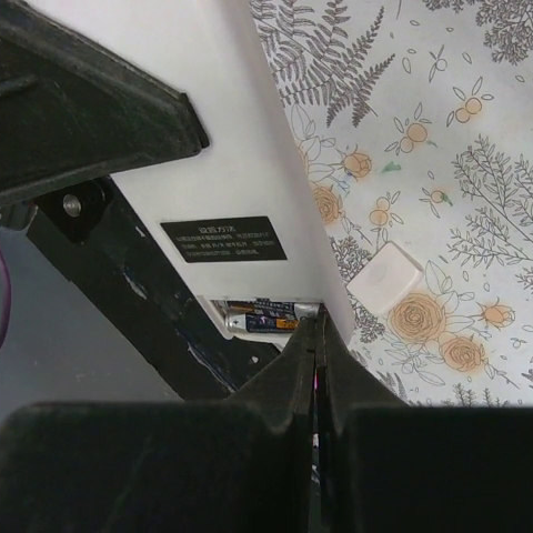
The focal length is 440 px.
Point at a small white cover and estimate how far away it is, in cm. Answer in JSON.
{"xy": [385, 278], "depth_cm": 31.0}
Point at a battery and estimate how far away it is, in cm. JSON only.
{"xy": [257, 321], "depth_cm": 15.8}
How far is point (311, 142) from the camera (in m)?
0.30
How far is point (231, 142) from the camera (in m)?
0.10
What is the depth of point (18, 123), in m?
0.10
